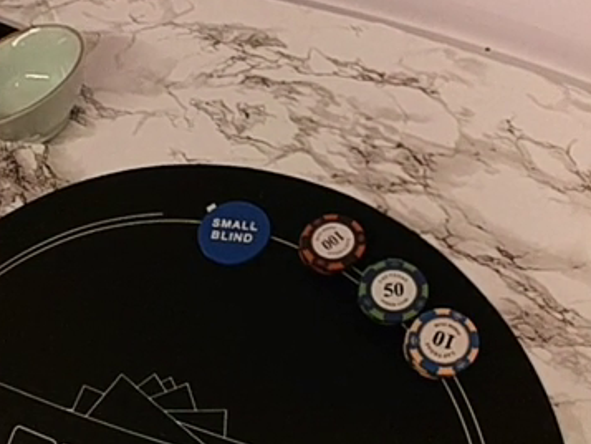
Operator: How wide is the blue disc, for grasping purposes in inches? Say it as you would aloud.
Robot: two inches
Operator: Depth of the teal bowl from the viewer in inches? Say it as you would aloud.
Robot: seventeen inches
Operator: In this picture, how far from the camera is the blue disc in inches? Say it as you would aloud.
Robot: fifteen inches
